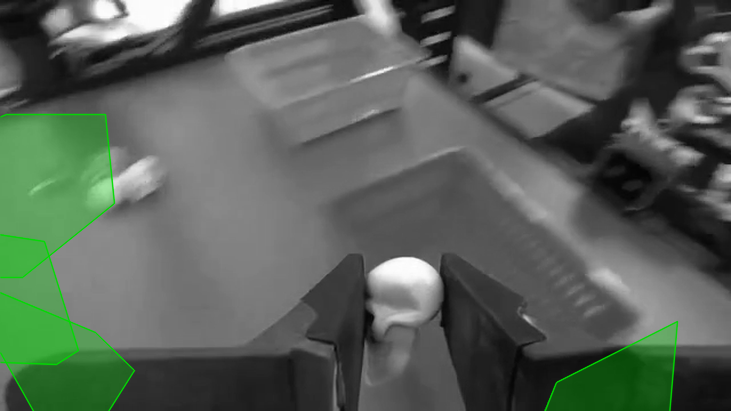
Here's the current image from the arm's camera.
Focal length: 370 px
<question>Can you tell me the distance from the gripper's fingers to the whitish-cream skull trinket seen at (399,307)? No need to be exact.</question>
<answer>2 centimetres.</answer>
